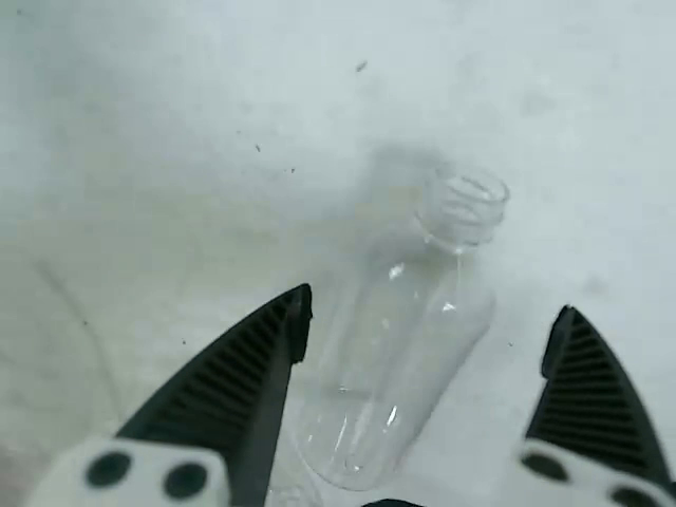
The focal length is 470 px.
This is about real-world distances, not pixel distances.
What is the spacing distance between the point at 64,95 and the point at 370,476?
0.611 ft

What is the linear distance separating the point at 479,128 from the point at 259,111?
0.059 metres

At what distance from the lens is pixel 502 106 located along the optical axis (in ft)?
0.410

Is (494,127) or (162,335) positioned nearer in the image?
(494,127)

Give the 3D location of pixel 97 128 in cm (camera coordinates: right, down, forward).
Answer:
(-7.0, -3.5, 13.4)

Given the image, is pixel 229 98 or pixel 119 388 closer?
pixel 229 98

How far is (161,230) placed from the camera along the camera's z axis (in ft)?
0.501

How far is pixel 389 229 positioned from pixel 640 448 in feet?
0.287

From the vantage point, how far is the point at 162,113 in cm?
13.2

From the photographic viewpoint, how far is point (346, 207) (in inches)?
5.72

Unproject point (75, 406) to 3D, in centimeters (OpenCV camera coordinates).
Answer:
(-11.5, 6.4, 20.1)

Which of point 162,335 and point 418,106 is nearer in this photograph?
point 418,106

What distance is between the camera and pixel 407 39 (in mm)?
118

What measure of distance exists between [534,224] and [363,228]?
0.051 m

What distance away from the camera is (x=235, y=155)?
0.138m

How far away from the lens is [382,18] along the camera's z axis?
116 mm

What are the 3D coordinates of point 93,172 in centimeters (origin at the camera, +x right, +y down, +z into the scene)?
(-7.6, -2.4, 14.2)

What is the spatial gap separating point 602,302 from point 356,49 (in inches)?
4.55

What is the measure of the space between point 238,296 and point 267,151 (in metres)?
0.055

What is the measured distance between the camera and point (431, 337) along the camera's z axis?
169 mm

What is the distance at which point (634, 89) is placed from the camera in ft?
0.406
